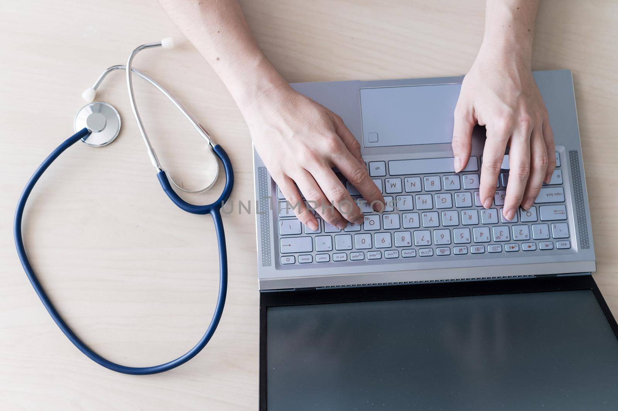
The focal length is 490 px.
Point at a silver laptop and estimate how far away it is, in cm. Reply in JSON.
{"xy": [427, 196], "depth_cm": 48.2}
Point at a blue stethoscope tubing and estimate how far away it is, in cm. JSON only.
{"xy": [182, 205], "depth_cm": 47.4}
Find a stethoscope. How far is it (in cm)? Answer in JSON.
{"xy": [100, 134], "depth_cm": 50.9}
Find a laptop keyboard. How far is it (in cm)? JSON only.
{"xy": [429, 218], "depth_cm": 47.8}
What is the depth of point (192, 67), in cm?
52.7
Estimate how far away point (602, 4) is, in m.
0.55
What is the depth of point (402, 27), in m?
0.54
